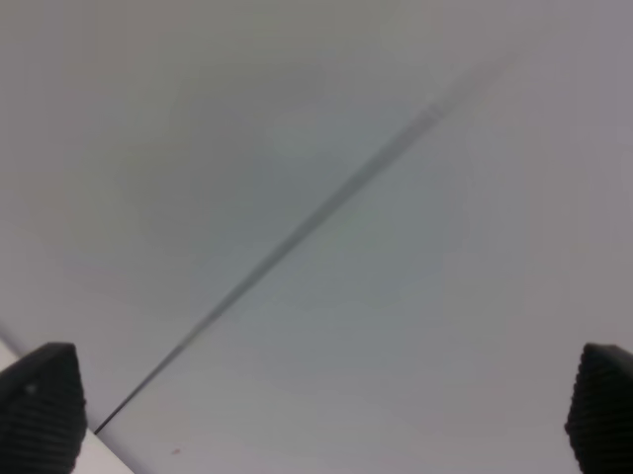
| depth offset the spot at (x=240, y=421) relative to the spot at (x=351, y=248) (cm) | 10 |
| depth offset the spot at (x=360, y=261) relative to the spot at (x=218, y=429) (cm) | -11 |
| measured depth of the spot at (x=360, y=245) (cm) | 47 |
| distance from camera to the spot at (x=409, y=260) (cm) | 46 |
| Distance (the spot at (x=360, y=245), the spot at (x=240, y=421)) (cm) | 22 |
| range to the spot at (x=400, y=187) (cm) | 44 |
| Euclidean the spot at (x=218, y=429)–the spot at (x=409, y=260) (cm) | 27 |
